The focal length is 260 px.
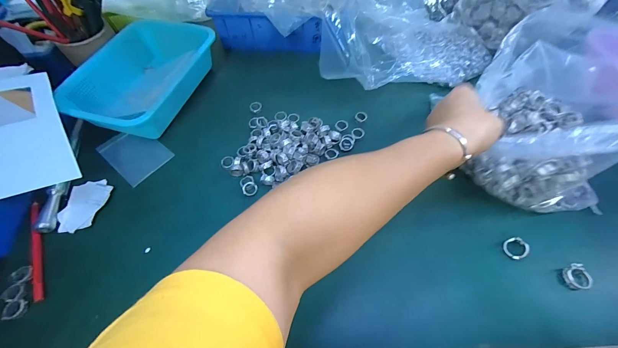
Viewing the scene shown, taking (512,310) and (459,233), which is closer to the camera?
(512,310)

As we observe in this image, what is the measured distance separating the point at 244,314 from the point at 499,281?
0.35 metres

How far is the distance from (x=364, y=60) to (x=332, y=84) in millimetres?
84

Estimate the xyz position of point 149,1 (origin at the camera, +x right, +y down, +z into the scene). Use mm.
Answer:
(-313, -336, 511)

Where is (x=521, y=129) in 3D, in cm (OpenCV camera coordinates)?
(26.0, -5.5, 32.0)

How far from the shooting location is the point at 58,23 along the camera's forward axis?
459 millimetres

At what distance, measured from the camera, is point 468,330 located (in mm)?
306

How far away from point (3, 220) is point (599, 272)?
0.79 m

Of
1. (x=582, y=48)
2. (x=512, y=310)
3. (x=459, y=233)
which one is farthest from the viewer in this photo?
(x=582, y=48)

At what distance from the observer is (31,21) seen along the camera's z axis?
50.1 cm

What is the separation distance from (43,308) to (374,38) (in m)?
0.64

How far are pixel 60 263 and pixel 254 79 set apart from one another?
17.04 inches

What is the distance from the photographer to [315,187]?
186 millimetres

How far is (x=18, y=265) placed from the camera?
39.4 cm

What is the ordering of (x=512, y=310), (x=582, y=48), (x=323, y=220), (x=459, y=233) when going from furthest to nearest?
(x=582, y=48) > (x=459, y=233) > (x=512, y=310) > (x=323, y=220)

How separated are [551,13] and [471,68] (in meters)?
0.12

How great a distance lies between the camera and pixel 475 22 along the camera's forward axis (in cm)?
49.0

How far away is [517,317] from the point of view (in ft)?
1.01

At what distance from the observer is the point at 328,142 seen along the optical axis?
43.0cm

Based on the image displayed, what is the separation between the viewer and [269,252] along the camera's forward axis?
6.13 inches

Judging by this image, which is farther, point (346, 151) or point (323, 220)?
point (346, 151)

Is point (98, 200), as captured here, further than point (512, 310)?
Yes

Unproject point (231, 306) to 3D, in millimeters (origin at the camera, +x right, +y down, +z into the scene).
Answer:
(-36, 61, 120)
